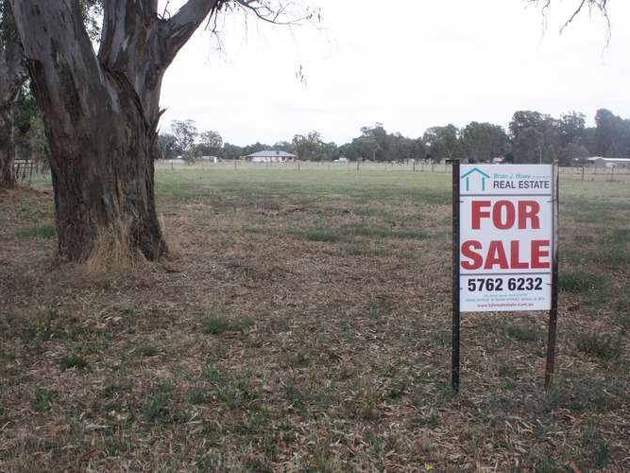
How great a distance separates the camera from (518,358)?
4.84 meters

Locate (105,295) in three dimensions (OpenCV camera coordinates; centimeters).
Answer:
(-231, 65, 637)

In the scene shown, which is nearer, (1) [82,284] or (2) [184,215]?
(1) [82,284]

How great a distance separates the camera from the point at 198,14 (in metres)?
7.94

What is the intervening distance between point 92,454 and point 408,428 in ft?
6.16

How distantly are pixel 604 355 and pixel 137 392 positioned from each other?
3805 mm

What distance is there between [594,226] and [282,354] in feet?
35.5

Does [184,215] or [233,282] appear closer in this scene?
[233,282]

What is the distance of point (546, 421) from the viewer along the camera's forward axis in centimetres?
370

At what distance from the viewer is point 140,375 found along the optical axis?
434 cm

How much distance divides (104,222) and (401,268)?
4034 mm

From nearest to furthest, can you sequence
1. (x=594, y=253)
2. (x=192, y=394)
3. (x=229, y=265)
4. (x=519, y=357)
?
(x=192, y=394) → (x=519, y=357) → (x=229, y=265) → (x=594, y=253)

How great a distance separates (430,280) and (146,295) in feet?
11.6

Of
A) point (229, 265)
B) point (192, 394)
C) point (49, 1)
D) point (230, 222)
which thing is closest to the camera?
point (192, 394)

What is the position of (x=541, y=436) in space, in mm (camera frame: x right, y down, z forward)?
(1392, 1227, 3512)

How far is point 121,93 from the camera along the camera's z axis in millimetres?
7261

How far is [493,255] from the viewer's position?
12.7 feet

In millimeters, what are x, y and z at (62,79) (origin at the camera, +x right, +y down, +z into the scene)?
(-2964, -1837, 6804)

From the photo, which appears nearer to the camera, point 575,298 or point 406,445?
point 406,445

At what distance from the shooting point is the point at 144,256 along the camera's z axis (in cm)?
759

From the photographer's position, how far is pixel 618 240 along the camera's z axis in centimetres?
1099

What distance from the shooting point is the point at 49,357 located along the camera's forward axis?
15.4 feet

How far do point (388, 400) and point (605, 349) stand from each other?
2208mm
